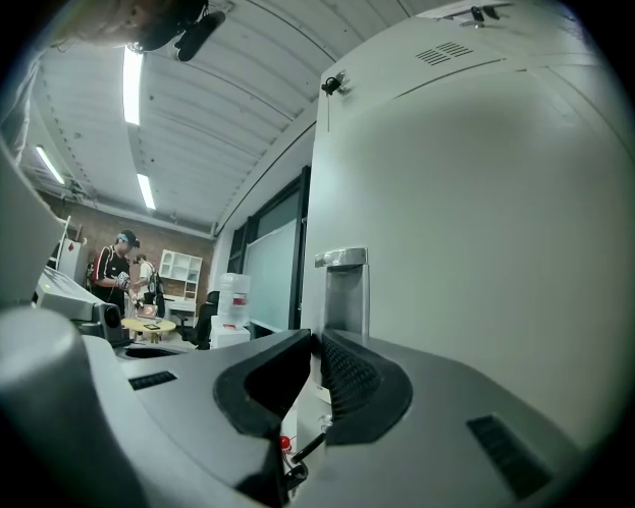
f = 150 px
the spot at pixel <283, 254> vs the handle seen at <344, 284> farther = The spot at pixel <283, 254>
depth reading for the spot at pixel <194, 172> = 6.2 feet
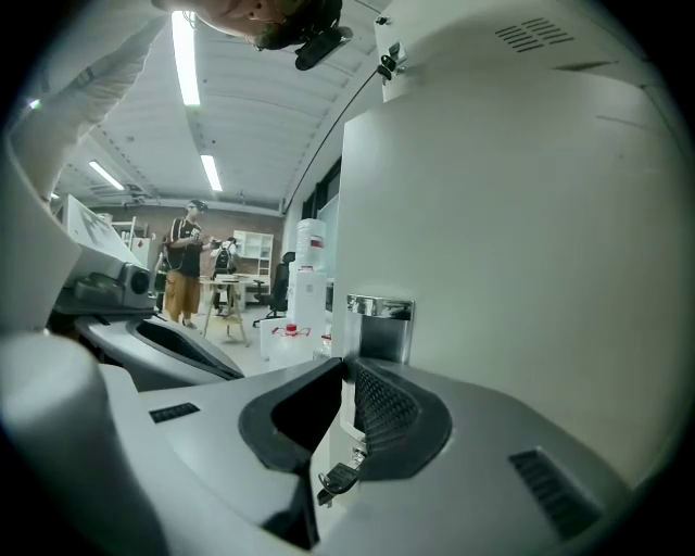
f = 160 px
the metal latch plate seen at <380, 326> vs the spot at pixel <247, 327> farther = The spot at pixel <247, 327>
depth reading for the spot at pixel <337, 180> = 7.9 feet
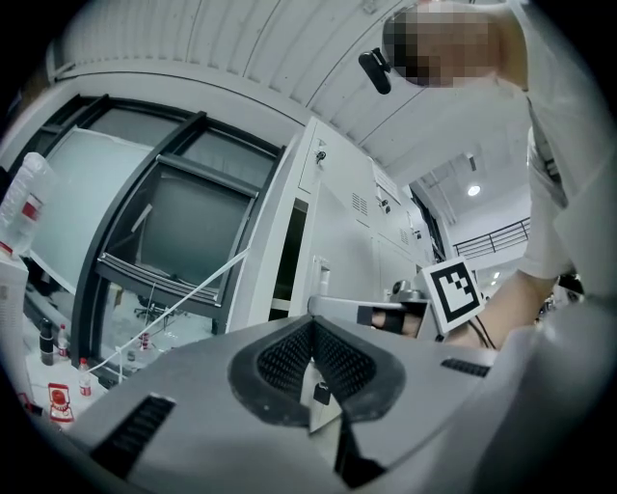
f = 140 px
the spot at pixel <201, 155> vs the spot at pixel <312, 120> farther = The spot at pixel <201, 155>
depth reading for the spot at pixel <253, 340> = 0.2 feet
